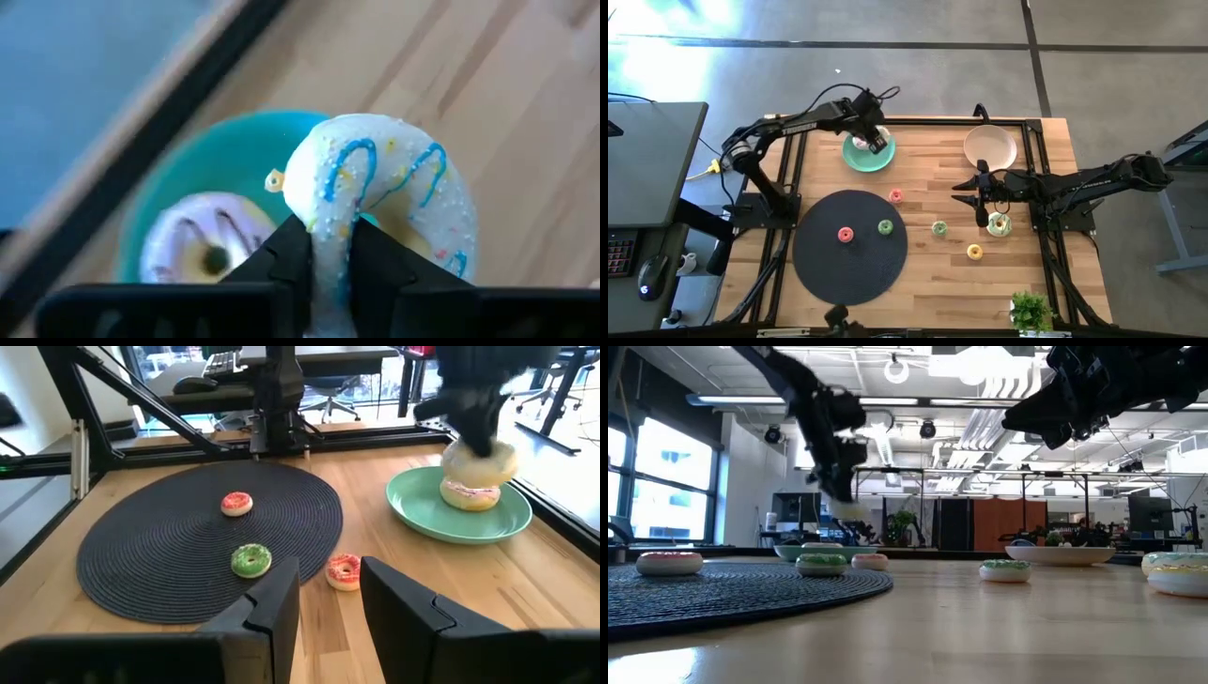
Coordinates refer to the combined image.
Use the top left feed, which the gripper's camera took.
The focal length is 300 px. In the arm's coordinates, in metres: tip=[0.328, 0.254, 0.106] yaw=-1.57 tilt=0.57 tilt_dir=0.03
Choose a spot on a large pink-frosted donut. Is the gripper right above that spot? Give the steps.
Large pink-frosted donut: at (202, 236)
Where the gripper would land: (330, 224)
Offset right in the image ≈ -0.067 m
Offset up in the image ≈ -0.003 m
Image right, in the arm's axes = (cos(yaw), sin(yaw)) = (cos(-1.57), sin(-1.57)) = (0.001, -1.000)
Image up, in the arm's axes = (-sin(yaw), cos(yaw)) = (1.000, 0.001)
Move = offset right * image right + offset up * image up = -0.067 * (0.001, -1.000) + (-0.003) * (1.000, 0.001) = (-0.003, 0.067) m
Target = tip + move = (0.328, 0.254) + (-0.003, 0.067) = (0.325, 0.321) m
Distance to move = sqrt((-0.003)^2 + 0.067^2) = 0.067 m
Lined up (within 0.02 m)? 0.067 >= 0.02, so no
